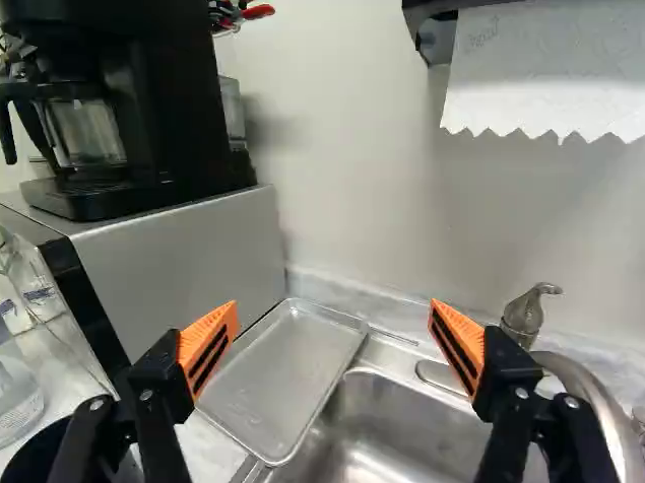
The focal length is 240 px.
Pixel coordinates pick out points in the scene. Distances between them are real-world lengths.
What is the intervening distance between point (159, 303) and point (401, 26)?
56.3 centimetres

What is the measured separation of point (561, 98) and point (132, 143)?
0.50 metres

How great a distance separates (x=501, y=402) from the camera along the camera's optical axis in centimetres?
9.7

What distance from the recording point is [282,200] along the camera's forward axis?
24.68 inches

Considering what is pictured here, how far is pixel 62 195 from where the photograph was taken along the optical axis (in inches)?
11.97

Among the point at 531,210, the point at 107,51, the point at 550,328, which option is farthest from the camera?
the point at 550,328

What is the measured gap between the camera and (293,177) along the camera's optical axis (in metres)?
0.59

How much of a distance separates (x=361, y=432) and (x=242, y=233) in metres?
0.48

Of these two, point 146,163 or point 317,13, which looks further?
point 317,13

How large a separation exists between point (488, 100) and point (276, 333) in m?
0.55

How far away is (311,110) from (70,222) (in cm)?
43.1

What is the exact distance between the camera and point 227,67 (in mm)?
566

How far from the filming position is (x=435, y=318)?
164 millimetres

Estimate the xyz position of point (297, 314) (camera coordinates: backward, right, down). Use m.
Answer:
(-0.622, -0.066, 0.190)

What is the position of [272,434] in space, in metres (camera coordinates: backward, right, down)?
(-0.350, -0.075, 0.291)

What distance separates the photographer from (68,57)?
310 mm

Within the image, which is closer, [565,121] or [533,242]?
[565,121]

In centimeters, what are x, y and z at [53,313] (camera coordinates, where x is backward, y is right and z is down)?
(-61.4, -69.0, 18.4)

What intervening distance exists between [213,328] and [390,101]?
45.1 centimetres

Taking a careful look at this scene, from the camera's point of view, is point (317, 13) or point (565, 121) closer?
point (565, 121)

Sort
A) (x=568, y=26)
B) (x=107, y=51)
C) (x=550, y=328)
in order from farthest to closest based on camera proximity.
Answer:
(x=550, y=328), (x=107, y=51), (x=568, y=26)

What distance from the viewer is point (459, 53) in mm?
225

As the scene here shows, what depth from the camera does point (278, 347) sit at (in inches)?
20.38
